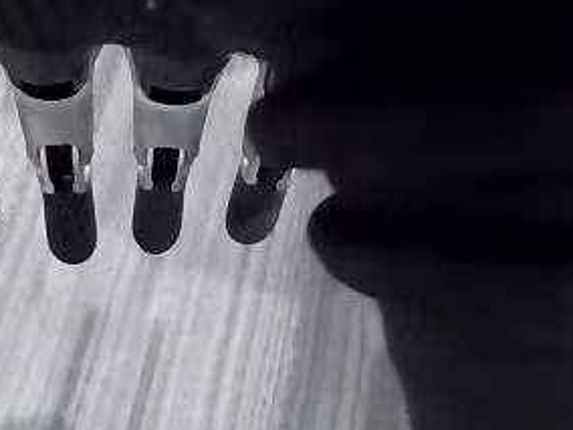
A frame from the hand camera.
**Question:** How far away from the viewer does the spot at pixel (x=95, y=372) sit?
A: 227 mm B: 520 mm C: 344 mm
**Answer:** B: 520 mm

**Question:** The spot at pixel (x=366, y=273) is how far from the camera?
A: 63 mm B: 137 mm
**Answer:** A: 63 mm

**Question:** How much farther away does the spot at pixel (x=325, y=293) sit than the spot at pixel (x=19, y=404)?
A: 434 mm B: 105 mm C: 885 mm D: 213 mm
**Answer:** B: 105 mm

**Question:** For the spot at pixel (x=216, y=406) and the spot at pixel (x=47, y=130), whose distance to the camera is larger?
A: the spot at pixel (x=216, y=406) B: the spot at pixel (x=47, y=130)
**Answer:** A: the spot at pixel (x=216, y=406)

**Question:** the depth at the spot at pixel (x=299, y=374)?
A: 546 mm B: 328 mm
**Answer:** A: 546 mm

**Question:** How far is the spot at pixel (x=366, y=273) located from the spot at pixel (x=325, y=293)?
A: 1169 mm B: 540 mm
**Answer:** B: 540 mm

